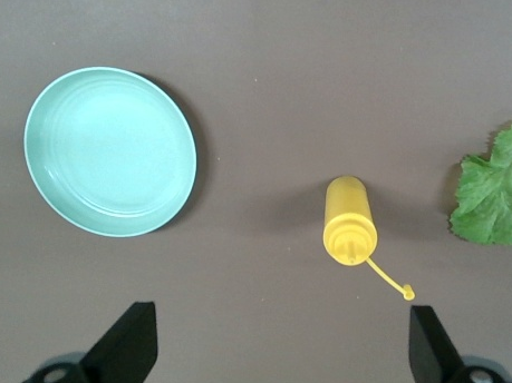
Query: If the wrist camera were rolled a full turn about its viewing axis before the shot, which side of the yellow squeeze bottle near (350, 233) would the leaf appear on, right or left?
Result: Right
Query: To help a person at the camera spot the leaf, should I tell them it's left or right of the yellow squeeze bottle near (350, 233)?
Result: Right
